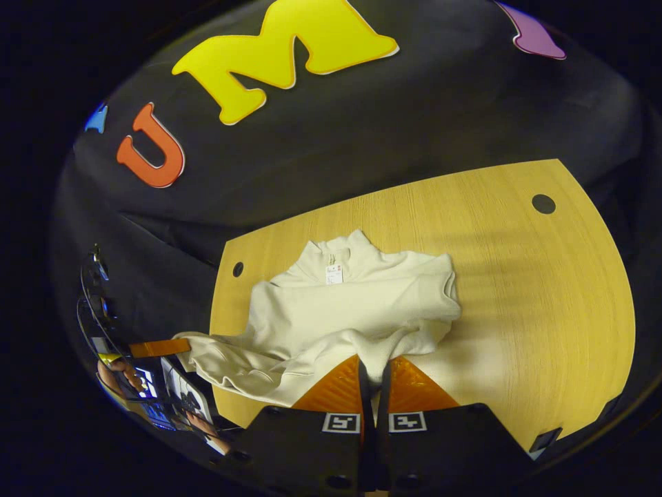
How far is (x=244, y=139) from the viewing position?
0.398 metres

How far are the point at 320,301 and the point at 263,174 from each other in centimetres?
36.0

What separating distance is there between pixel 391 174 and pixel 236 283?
59.1cm

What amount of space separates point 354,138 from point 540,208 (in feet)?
1.441

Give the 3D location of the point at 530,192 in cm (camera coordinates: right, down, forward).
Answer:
(44.0, -15.3, 33.2)

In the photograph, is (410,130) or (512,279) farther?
(410,130)

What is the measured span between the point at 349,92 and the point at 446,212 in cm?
34.5

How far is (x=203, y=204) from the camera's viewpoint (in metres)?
0.618

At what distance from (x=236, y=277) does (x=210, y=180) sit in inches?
14.08

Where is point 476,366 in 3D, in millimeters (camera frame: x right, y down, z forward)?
(226, 222, 253)

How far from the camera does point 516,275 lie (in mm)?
287

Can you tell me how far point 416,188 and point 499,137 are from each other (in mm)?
257

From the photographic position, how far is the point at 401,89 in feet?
0.899

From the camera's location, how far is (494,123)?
288 millimetres

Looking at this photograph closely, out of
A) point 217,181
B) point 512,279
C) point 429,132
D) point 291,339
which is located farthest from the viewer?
point 217,181

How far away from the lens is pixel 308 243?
55.2cm

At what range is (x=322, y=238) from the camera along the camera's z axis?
0.566 m

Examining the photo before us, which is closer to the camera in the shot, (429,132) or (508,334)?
(508,334)

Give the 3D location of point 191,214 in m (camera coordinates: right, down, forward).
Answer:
(-0.507, -0.137, 0.666)

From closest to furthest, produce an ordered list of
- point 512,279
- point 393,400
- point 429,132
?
point 393,400 < point 512,279 < point 429,132

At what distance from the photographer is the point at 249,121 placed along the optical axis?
0.353 meters

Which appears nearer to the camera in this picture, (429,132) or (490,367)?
(490,367)

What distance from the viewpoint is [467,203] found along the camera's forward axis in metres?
0.408
